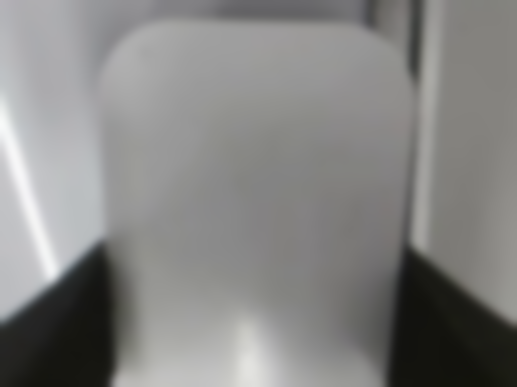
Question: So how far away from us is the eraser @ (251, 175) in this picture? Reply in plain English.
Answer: It's about 3.8 inches away.

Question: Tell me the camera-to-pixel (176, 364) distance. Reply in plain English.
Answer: 4.3 inches from the camera.

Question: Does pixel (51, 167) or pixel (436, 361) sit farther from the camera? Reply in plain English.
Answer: I'd go with pixel (51, 167).

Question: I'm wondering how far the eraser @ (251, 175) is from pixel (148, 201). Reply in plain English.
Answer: The distance is about 0.8 inches.

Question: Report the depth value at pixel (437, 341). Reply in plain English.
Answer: Pixel (437, 341) sits about 3.3 inches away.

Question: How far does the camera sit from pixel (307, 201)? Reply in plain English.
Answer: About 3.9 inches from the camera.

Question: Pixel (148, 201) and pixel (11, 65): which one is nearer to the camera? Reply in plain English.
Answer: Pretty sure it's pixel (148, 201).

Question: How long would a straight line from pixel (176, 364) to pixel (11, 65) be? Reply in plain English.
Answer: Just about 4.2 inches.

